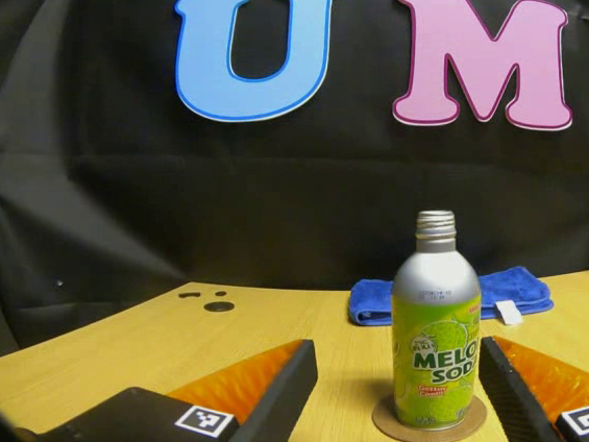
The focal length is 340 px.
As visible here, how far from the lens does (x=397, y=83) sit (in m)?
0.465

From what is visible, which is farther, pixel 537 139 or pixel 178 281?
pixel 178 281

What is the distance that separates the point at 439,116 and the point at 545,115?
0.667ft

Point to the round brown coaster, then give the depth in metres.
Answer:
[428, 437], 0.190 metres

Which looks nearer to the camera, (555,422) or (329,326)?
(555,422)

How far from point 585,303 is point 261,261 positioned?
552mm

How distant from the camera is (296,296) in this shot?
1.858ft

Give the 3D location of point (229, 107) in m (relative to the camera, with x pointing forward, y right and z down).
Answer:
(0.509, -0.114, -0.200)

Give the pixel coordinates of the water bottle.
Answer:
(436, 324)

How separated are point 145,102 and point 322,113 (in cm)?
34.4

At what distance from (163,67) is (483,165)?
0.613 m

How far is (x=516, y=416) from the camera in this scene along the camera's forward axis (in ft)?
0.252

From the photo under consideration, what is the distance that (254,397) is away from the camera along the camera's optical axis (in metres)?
0.106

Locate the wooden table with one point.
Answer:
(125, 349)

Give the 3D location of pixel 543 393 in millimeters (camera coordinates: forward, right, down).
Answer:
(77, 77, 72)

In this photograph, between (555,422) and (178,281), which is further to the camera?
(178,281)

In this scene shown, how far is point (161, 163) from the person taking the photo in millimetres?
573

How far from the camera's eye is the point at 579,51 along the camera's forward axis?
384 mm

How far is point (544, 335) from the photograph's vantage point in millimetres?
307

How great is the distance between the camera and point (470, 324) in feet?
0.602
